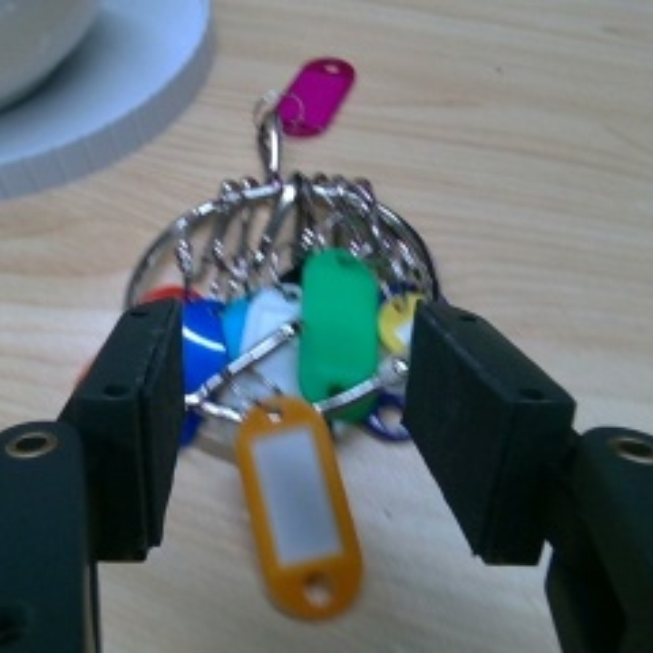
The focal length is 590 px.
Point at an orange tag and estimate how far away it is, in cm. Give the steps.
Pixel: (284, 447)
Opposite edges: (271, 398), (325, 617)
Span in pixels = √((325 - 271)² + (617 - 398)²) = 226 px
Physical span ≈ 4.8 cm
Distance = focal length × physical span / span in pixels = 590 × 4.8 / 226 = 12.5 cm
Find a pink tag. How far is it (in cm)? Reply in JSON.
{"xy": [311, 99], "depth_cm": 21.9}
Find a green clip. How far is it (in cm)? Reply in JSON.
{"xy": [341, 284], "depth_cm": 15.6}
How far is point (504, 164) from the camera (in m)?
0.20
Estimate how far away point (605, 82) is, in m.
0.22
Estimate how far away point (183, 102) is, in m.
0.22
